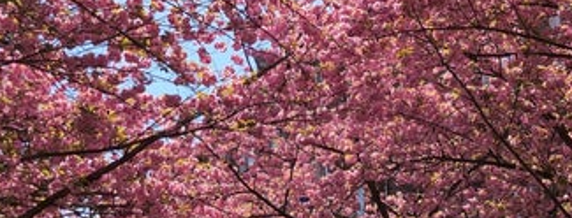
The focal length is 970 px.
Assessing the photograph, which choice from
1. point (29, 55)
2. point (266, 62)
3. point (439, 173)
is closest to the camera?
point (29, 55)

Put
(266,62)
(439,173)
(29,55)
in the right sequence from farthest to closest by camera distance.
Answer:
(439,173) → (266,62) → (29,55)

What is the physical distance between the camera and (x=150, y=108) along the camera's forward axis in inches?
511

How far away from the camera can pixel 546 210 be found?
13782 mm

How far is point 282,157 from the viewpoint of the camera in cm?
1903

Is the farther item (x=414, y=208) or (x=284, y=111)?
(x=414, y=208)

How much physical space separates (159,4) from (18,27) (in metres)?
1.43

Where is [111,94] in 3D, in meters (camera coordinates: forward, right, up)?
(11.33, -2.00, 0.18)

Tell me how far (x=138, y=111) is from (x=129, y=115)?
0.12m

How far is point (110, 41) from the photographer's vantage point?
10.5m

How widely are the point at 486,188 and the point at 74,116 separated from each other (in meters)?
6.60

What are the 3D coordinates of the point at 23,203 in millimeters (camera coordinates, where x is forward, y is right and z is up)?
(11727, -3095, -1111)

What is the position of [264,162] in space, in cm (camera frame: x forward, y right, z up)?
(1876, -40, -103)

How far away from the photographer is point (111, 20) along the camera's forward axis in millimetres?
10460

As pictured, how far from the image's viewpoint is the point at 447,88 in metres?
12.7

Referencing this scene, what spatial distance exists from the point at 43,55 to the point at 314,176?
1088cm

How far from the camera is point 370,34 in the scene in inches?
425

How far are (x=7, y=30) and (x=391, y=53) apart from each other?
168 inches

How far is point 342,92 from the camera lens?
13.4 m

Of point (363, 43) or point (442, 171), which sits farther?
point (442, 171)

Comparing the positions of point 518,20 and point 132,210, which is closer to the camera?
point 518,20

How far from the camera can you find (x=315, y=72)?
12.5 metres

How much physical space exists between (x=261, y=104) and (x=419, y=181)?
380cm
